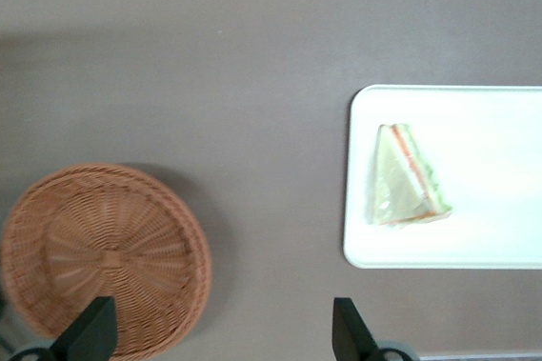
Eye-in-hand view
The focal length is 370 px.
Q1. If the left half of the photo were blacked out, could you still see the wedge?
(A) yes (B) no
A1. A

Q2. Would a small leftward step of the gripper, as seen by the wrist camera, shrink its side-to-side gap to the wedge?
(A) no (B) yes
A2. A

